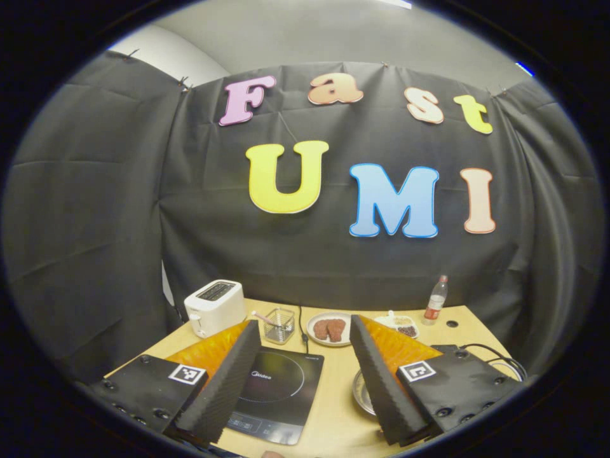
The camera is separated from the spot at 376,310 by 802 millimeters.
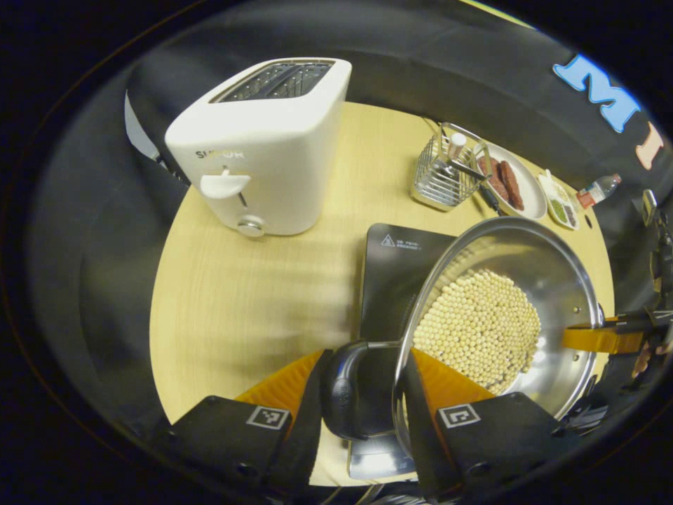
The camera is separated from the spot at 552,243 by 157 millimeters.
